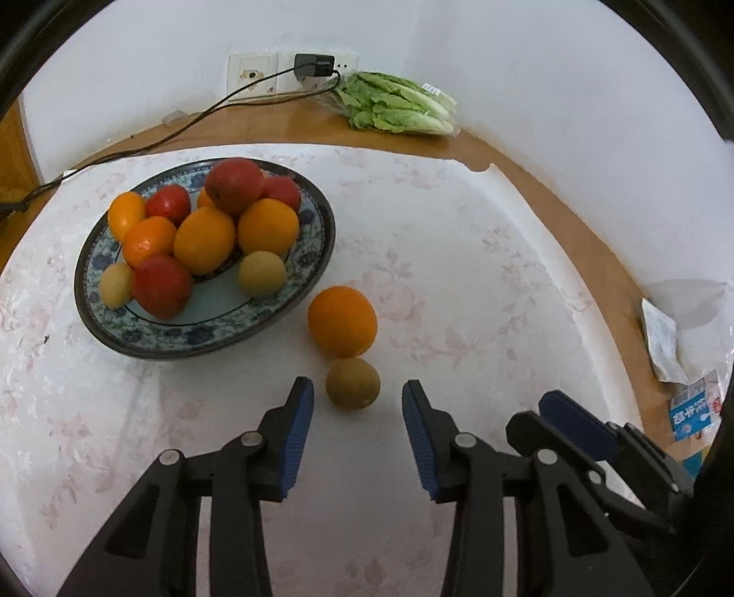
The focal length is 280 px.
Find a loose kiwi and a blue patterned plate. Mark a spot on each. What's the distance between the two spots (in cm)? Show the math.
Loose kiwi: pixel (352, 382), depth ~ 11.6 cm
Blue patterned plate: pixel (294, 299), depth ~ 13.0 cm
Gap in the image plane ~ 4.5 cm
Depth gap = 13.0 - 11.6 = 1.4 cm
Distance = sqrt(gap in the image plane**2 + depth gap**2) = sqrt(4.5**2 + 1.4**2) = 4.7 cm
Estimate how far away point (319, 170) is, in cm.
23.7
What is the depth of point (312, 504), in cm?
10.1
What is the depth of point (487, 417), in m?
0.140
